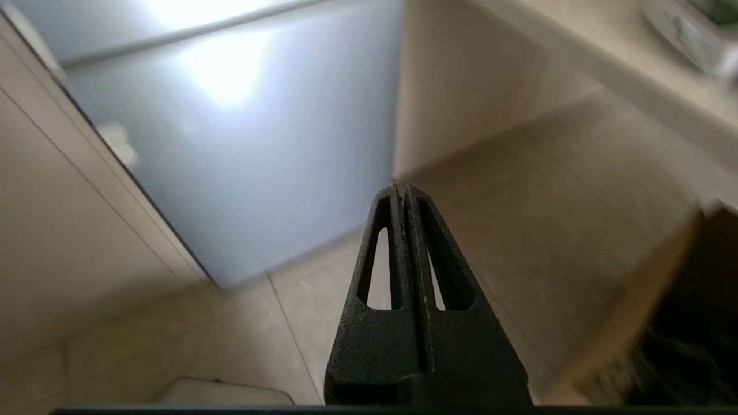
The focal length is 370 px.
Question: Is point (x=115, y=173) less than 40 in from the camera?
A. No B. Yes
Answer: B

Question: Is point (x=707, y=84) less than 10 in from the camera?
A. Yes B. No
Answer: B

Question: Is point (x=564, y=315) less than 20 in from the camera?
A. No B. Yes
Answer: A

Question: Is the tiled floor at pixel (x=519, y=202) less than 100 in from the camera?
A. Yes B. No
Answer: A

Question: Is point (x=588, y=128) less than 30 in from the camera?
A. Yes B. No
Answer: B

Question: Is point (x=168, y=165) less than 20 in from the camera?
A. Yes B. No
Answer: B

